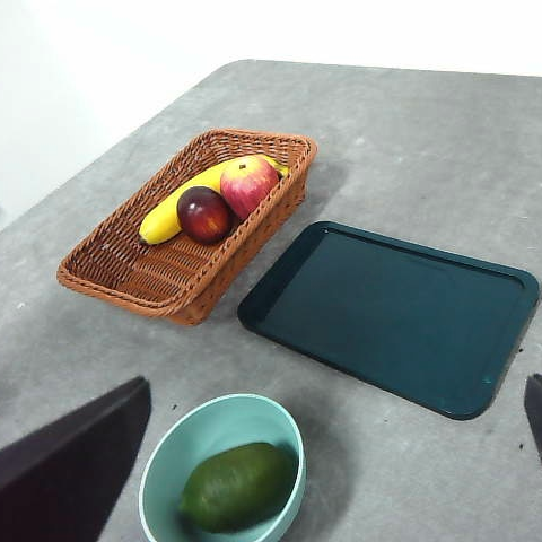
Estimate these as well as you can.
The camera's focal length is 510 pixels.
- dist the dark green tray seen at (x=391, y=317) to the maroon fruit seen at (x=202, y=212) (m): 0.247
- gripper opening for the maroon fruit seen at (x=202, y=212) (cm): 6.0
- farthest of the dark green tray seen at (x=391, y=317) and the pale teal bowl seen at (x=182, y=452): dark green tray
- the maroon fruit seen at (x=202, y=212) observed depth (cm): 57.3
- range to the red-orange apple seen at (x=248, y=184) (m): 0.571
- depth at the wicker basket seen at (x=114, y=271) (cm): 60.1
